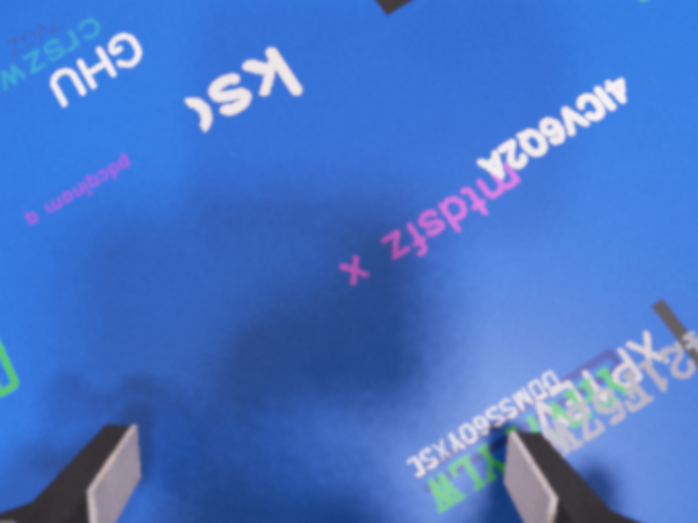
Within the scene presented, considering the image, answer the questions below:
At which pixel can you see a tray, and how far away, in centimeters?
(334, 246), 12.1 centimeters

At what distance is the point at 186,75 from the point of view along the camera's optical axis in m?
0.132

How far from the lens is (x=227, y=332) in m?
0.118

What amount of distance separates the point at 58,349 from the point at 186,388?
3.0 cm

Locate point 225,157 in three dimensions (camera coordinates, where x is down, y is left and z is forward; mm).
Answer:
(-24, 28, 126)

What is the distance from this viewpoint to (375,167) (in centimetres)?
12.4

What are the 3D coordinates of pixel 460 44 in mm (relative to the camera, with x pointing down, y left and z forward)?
(-49, -25, 129)

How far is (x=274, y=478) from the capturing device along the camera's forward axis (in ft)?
0.363

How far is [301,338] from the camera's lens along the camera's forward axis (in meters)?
0.116

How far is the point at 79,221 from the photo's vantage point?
125 mm

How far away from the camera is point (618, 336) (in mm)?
113

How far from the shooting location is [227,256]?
0.121 metres
